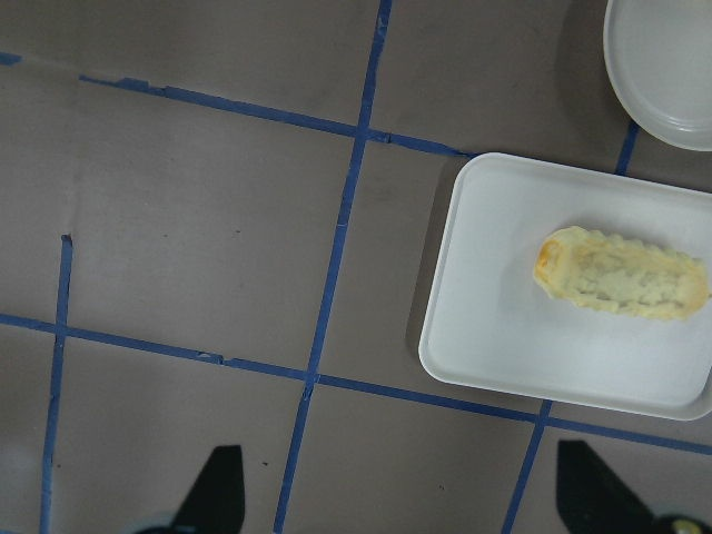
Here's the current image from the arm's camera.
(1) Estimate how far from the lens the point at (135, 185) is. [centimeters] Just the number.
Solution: 46.9
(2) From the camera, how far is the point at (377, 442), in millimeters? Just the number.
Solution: 528
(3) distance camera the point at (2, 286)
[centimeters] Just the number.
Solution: 49.0
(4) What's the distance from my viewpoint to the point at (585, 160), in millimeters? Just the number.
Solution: 468
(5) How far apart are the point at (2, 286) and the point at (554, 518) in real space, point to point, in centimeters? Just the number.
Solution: 60.5
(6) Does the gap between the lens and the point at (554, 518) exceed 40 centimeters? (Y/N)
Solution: Y.
